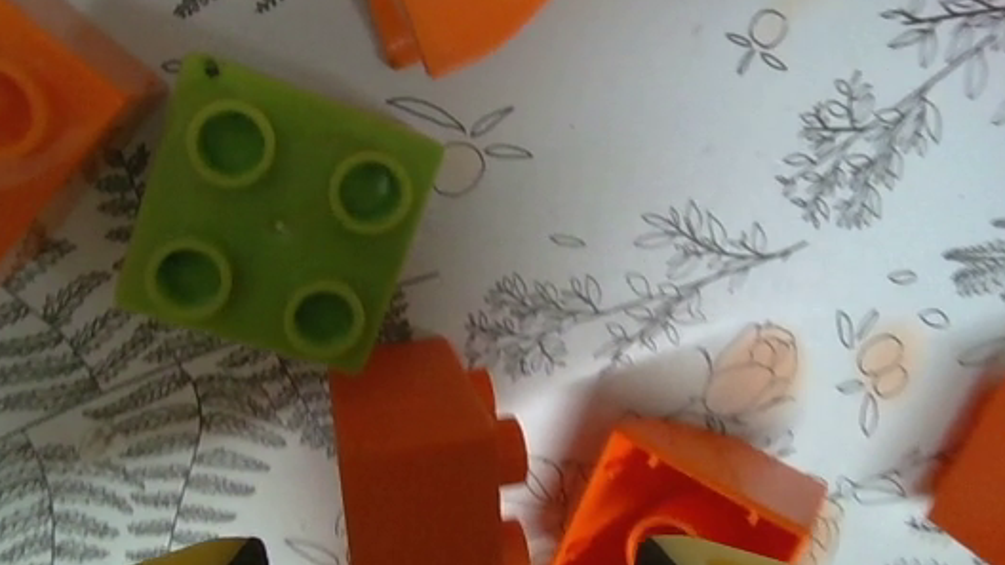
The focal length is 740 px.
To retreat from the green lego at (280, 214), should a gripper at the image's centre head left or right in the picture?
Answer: right
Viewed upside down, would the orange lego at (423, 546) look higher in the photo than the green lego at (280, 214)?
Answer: yes
